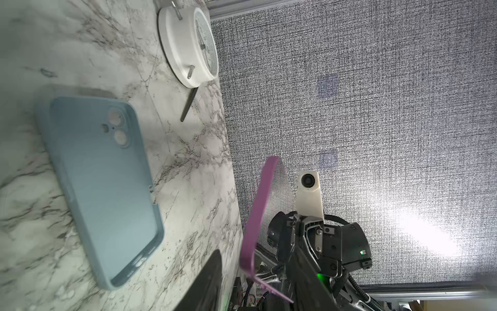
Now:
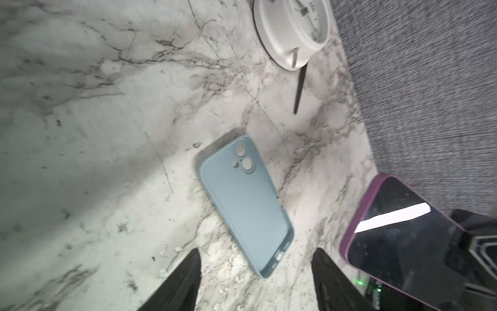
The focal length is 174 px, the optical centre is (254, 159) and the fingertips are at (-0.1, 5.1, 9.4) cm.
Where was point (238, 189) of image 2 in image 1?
[99, 159]
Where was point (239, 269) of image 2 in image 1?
[70, 275]
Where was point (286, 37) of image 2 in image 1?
[186, 53]
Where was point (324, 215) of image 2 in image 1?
[196, 229]
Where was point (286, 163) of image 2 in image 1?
[166, 161]
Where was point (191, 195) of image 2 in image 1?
[10, 131]
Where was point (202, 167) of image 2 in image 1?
[46, 103]
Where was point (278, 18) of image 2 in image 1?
[182, 34]
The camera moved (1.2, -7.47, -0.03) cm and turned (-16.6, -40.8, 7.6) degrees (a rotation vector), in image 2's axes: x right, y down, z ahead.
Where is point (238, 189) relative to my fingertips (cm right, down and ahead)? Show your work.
Match in image 1: (99, 159)
Lens distortion: small
With the camera's turn undone = (99, 159) rotated by (16.6, 40.8, -7.6) degrees = (248, 121)
Shift in y = 121 - 189 = -68 px
Pixels from centre = 121 - 159 = -38 px
Depth = (focal length × move down - pixels from centre × move ahead) / shift = (174 × (-7.47) - (-38) × (-0.03)) / (-68) = (-1299.78 - 1.14) / (-68) = -1300.92 / (-68) = 19.1 cm
Right of the camera ≈ -1.9 cm
Down from the camera ≈ 3.1 cm
Offset = (right, down, depth) - fingertips = (-1.9, 3.1, 19.1) - (-0.1, 5.1, 9.4) = (-1.8, -2.0, 9.7) cm
If I closed now, would that point be between the fingertips? no
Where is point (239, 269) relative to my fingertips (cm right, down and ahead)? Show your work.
Match in image 1: (70, 275)
Lens distortion: small
With the camera's turn undone = (70, 275) rotated by (16.6, 40.8, -7.6) degrees = (251, 198)
Shift in y = 198 - 269 = -71 px
Pixels from centre = 198 - 159 = 39 px
Depth = (focal length × move down - pixels from centre × move ahead) / shift = (174 × (-7.47) - 39 × (-0.03)) / (-71) = (-1299.78 - (-1.17)) / (-71) = -1298.61 / (-71) = 18.3 cm
Right of the camera ≈ -1.6 cm
Down from the camera ≈ 10.8 cm
Offset = (right, down, depth) - fingertips = (-1.6, 10.8, 18.3) - (-0.1, 5.1, 9.4) = (-1.5, 5.7, 8.9) cm
If I closed now, would that point be between the fingertips? no
